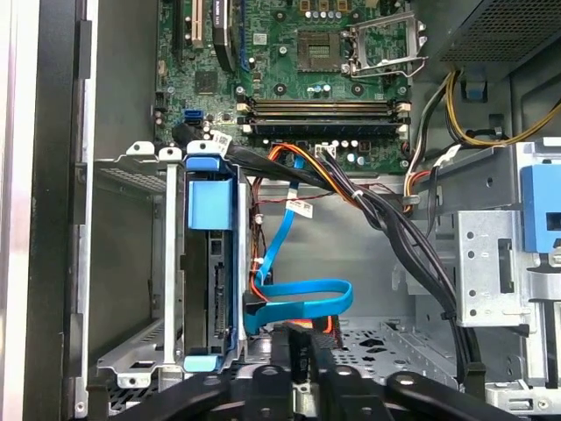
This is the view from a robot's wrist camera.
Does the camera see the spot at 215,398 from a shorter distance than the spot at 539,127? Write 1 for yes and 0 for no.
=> 1
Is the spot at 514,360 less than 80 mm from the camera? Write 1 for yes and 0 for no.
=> 0
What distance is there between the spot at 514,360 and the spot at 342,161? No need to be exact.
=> 205 mm.
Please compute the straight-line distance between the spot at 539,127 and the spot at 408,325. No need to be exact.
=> 204 mm.
